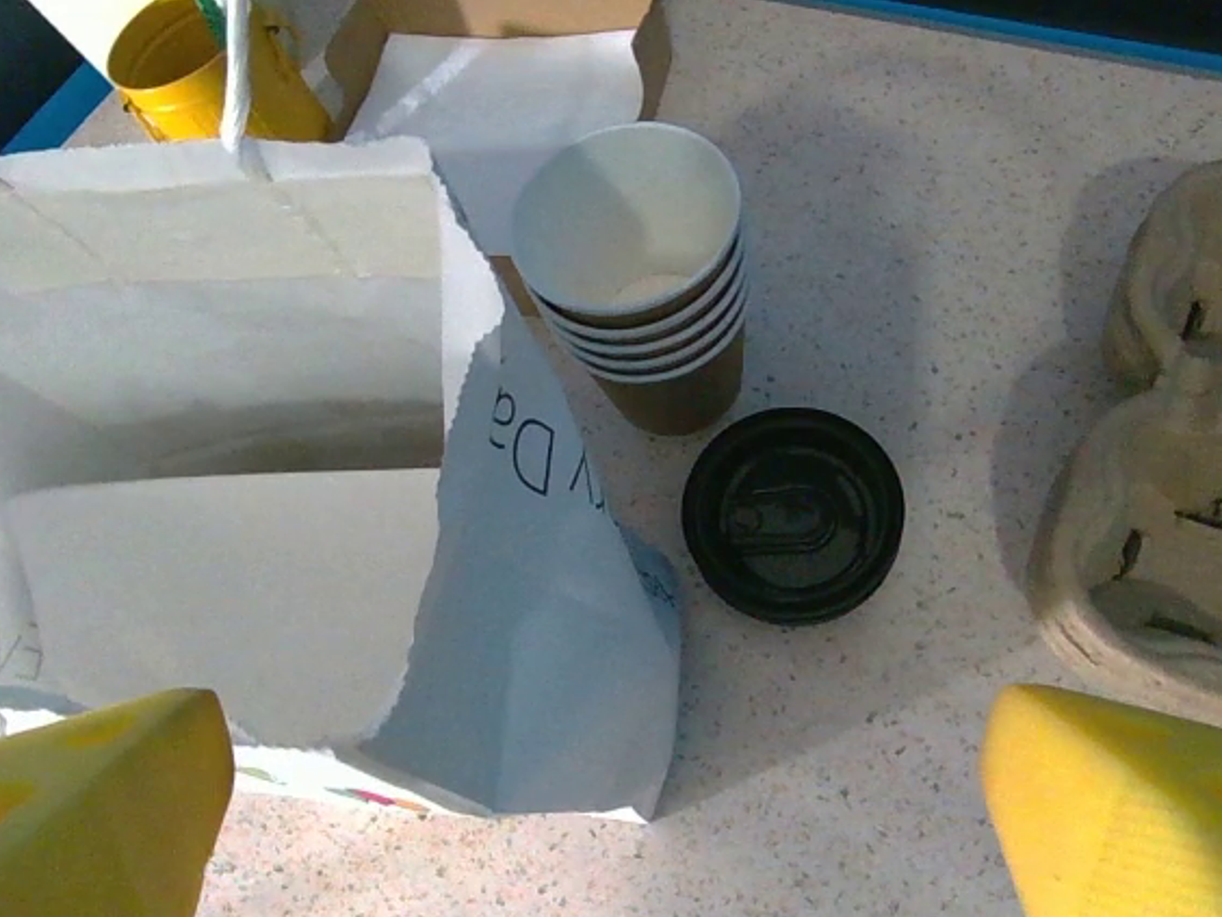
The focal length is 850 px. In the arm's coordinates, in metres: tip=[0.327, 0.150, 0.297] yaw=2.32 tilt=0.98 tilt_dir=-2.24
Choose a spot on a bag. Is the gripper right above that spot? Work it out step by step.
Bag: pixel (232, 304)
Going straight down, the gripper lands at: (760, 842)
Offset right in the picture: about -0.135 m
Offset up in the picture: about 0.142 m
Picture right, in the arm's axes = (cos(yaw), sin(yaw)) = (cos(2.32), sin(2.32)) = (-0.681, 0.732)
Picture up, in the arm's axes = (-sin(yaw), cos(yaw)) = (-0.732, -0.681)
Move = offset right * picture right + offset up * picture up = -0.135 * (-0.681, 0.732) + 0.142 * (-0.732, -0.681) = (-0.012, -0.196) m
Goal = tip + move = (0.327, 0.150) + (-0.012, -0.196) = (0.315, -0.046) m
Length of the move = sqrt((-0.012)^2 + (-0.196)^2) = 0.196 m
Lined up (within 0.02 m)? 0.196 >= 0.02, so no
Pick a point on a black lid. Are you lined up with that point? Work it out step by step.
Black lid: pixel (791, 499)
Going straight down, the gripper lands at: (760, 842)
Offset right in the picture: about 0.027 m
Offset up in the picture: about 0.132 m
Picture right, in the arm's axes = (cos(yaw), sin(yaw)) = (cos(2.32), sin(2.32)) = (-0.681, 0.732)
Picture up, in the arm's axes = (-sin(yaw), cos(yaw)) = (-0.732, -0.681)
Move = offset right * picture right + offset up * picture up = 0.027 * (-0.681, 0.732) + 0.132 * (-0.732, -0.681) = (-0.115, -0.070) m
Goal = tip + move = (0.327, 0.150) + (-0.115, -0.070) = (0.212, 0.080) m
Length of the move = sqrt((-0.115)^2 + (-0.070)^2) = 0.135 m
Lined up (within 0.02 m)? 0.135 >= 0.02, so no
